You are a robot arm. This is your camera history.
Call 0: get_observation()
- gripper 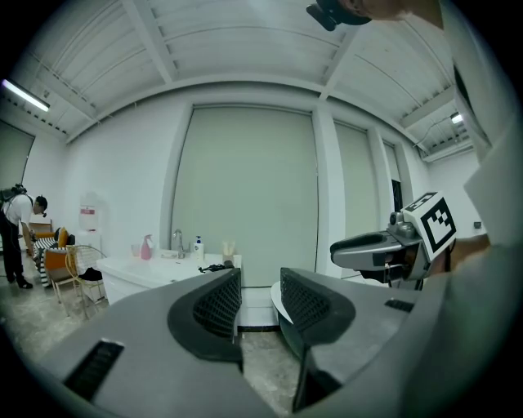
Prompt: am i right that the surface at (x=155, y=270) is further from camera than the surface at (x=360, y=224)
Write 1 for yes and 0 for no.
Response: 0

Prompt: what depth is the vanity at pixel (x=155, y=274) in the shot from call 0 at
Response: Approximately 2.6 ft.

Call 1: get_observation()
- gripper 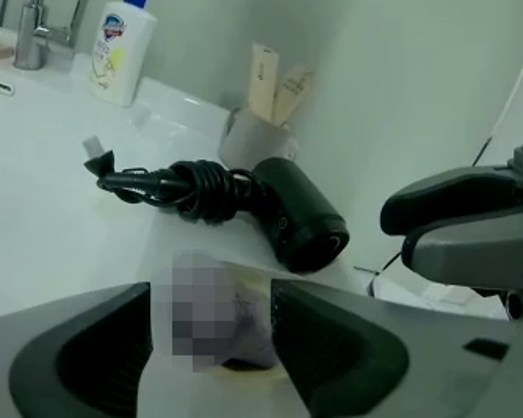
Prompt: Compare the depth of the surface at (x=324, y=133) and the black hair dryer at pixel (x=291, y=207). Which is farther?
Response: The surface at (x=324, y=133).

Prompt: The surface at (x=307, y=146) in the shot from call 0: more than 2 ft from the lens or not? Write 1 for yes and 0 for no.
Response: 1

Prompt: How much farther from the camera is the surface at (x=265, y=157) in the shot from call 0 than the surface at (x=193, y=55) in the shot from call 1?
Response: 2.8 ft.

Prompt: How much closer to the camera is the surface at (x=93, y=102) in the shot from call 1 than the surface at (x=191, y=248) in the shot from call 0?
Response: 2.4 ft.

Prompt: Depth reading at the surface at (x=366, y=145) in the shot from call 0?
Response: Approximately 4.8 ft.

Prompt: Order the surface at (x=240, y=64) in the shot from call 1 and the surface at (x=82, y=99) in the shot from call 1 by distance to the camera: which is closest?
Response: The surface at (x=82, y=99) in the shot from call 1.

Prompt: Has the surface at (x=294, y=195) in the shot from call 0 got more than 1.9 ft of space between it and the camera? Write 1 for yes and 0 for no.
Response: 1

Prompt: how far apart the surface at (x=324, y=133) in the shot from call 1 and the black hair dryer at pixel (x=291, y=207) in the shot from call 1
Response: Approximately 1.5 ft.

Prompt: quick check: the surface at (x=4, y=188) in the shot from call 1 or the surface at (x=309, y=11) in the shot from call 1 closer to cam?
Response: The surface at (x=4, y=188) in the shot from call 1.

